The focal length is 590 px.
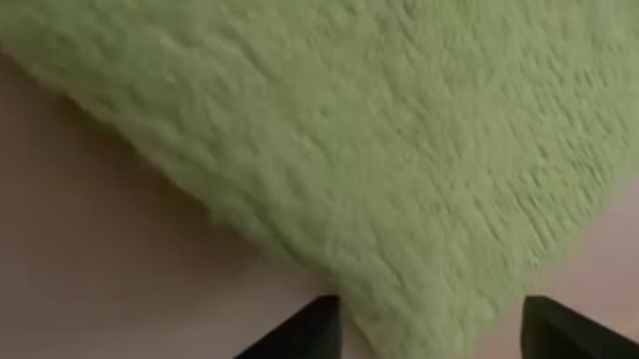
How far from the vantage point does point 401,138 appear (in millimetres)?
120

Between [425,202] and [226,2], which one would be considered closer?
[226,2]

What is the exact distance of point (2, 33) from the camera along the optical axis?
0.273 feet

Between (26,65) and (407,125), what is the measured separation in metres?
0.067

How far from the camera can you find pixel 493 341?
177 mm

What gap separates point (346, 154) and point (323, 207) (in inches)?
0.44

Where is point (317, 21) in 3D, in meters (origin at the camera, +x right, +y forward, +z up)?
(0.000, 0.106, 0.027)

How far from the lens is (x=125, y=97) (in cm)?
9.0

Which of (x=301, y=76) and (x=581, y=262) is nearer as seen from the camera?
(x=301, y=76)

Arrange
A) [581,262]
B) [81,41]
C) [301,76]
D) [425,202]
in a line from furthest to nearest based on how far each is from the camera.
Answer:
[581,262] > [425,202] > [301,76] > [81,41]

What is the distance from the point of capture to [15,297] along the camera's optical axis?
96mm

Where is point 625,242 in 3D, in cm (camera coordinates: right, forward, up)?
(11.6, 21.3, -2.4)

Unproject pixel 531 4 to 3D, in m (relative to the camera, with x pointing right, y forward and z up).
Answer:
(0.049, 0.136, 0.041)

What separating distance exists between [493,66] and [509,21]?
1.1 cm

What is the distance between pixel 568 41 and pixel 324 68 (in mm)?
73

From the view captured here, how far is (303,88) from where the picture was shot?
106 millimetres

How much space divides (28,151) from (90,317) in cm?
3.0

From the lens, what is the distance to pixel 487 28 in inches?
5.09

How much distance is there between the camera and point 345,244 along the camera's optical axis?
0.378ft

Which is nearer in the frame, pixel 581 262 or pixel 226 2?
pixel 226 2

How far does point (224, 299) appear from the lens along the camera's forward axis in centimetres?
11.8

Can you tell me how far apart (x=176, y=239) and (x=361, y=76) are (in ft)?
0.149

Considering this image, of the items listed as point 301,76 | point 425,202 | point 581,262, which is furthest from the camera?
point 581,262
